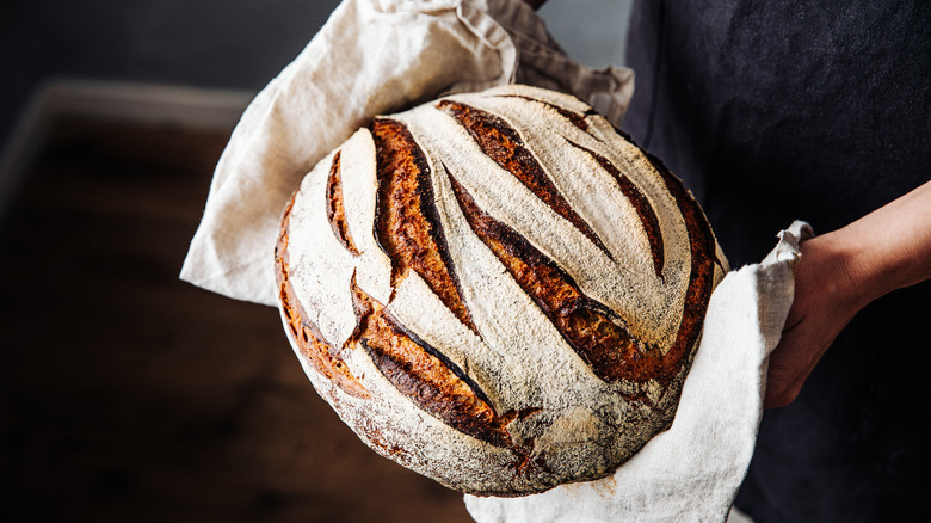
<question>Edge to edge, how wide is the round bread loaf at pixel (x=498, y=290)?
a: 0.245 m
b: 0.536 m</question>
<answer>a</answer>
